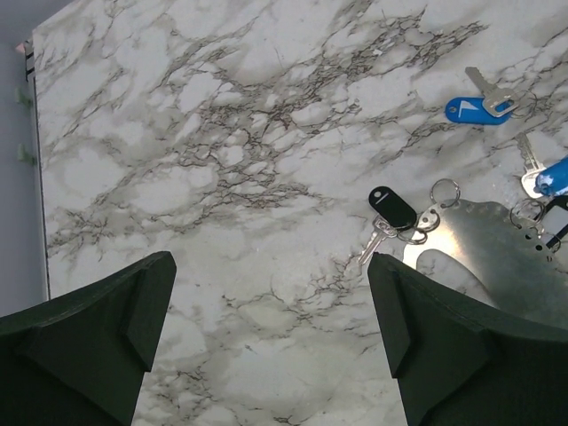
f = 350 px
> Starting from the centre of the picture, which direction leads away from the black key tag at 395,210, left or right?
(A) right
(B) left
(B) left
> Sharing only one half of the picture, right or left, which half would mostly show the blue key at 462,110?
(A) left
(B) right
(B) right
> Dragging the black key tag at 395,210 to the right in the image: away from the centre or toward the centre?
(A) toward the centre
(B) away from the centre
(B) away from the centre
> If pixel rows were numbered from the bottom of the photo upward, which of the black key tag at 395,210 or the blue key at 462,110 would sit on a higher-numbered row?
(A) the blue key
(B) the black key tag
(A) the blue key
